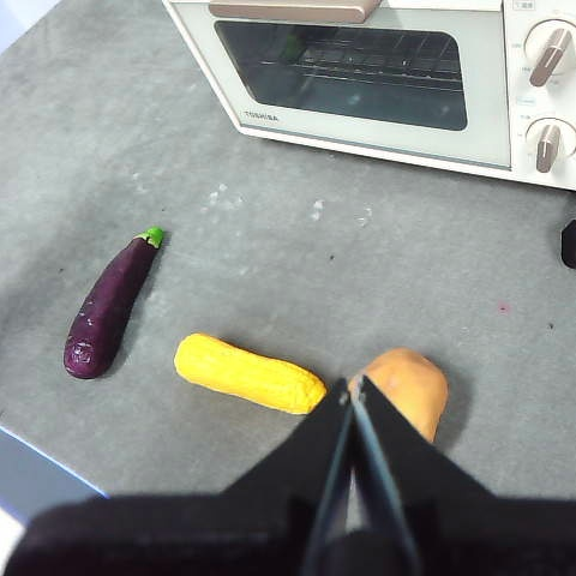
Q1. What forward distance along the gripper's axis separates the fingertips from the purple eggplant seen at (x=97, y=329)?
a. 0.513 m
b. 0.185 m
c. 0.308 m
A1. c. 0.308 m

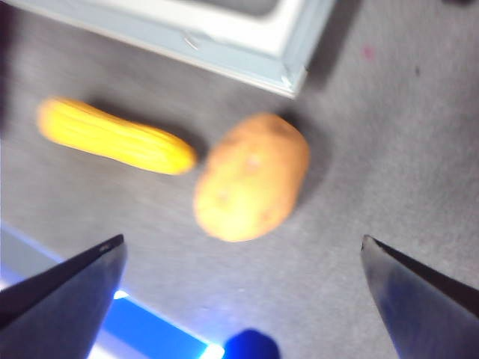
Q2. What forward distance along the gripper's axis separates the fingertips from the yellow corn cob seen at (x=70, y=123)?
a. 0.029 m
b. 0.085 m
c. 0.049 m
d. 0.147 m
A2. d. 0.147 m

